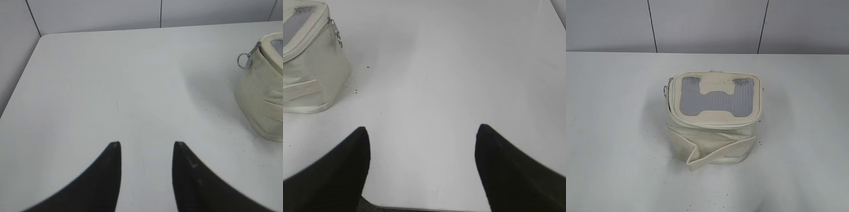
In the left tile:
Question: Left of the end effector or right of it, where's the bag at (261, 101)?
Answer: right

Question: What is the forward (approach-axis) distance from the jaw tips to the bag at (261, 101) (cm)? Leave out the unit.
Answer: 26.8

